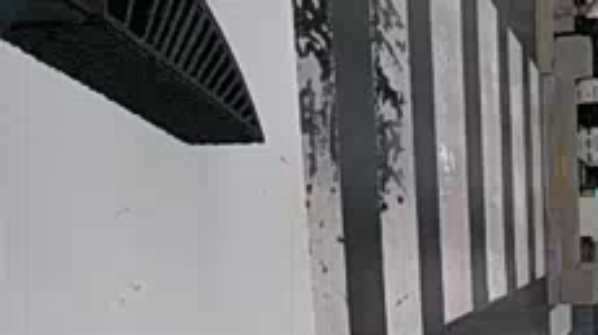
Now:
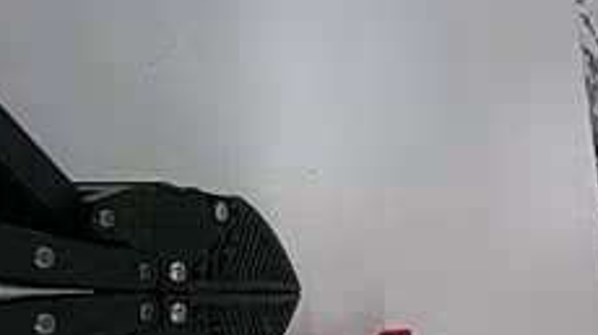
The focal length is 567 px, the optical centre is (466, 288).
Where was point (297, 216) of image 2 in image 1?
out of view
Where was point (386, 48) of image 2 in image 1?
out of view
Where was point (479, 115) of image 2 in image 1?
out of view
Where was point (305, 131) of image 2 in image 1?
out of view
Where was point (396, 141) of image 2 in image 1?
out of view
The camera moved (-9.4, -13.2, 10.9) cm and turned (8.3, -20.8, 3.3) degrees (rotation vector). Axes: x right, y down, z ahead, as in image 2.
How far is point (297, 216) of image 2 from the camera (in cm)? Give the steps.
Match in image 1: out of view, so can't triangulate
Depth ~ 25.3 cm
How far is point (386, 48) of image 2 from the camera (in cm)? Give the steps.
Match in image 1: out of view, so can't triangulate
Depth ~ 31.4 cm
